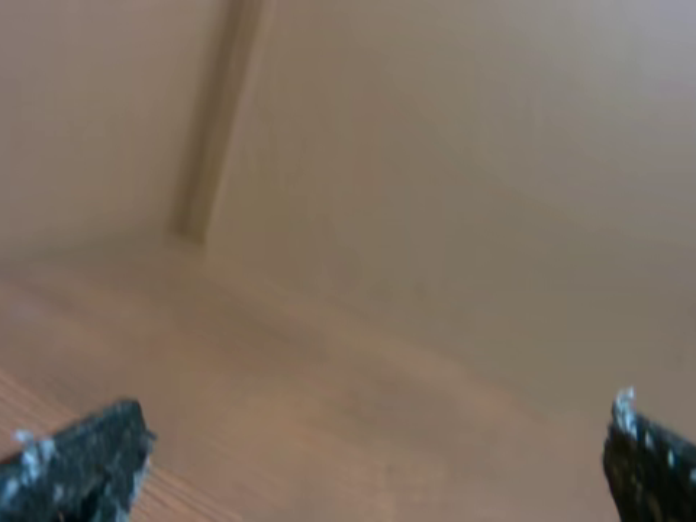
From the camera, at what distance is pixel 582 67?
0.52 meters

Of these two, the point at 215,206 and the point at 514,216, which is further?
the point at 215,206

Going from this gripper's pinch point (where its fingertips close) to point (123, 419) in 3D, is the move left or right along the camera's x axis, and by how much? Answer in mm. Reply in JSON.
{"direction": "left", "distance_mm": 47}

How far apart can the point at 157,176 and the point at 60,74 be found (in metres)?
0.20

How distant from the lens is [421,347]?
0.65 m

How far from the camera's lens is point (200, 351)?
0.50 meters

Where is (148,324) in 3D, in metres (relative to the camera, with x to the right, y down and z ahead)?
(-0.211, 0.067, 0.518)

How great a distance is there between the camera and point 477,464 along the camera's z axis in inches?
17.54

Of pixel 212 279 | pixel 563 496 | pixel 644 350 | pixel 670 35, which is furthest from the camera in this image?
pixel 212 279

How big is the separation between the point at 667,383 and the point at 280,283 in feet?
1.75

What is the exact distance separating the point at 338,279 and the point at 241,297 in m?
0.14

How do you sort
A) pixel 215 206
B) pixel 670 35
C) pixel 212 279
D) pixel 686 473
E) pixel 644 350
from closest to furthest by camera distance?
pixel 686 473 → pixel 670 35 → pixel 644 350 → pixel 212 279 → pixel 215 206

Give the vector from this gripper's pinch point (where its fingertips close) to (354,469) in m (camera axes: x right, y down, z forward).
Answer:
(0.000, 0.143, 0.304)

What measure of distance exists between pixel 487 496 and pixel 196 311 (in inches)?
14.77

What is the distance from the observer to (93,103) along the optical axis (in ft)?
1.89

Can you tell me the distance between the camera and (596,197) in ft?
1.78

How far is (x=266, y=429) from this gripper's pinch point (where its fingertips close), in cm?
34.8

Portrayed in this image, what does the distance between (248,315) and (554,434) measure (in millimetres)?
395

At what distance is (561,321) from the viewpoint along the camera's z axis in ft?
1.91

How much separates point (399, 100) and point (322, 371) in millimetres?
357

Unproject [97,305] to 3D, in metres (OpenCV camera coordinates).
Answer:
(-0.267, 0.048, 0.524)

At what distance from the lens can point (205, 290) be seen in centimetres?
62.7

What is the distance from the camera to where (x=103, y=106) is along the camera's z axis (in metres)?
0.59

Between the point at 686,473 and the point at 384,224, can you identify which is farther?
the point at 384,224

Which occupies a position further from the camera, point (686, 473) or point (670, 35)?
point (670, 35)

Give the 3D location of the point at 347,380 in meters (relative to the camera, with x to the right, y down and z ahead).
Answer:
(0.000, 0.132, 0.522)

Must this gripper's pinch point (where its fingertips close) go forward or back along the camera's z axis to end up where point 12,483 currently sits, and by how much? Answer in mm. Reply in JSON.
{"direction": "back", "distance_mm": 30}
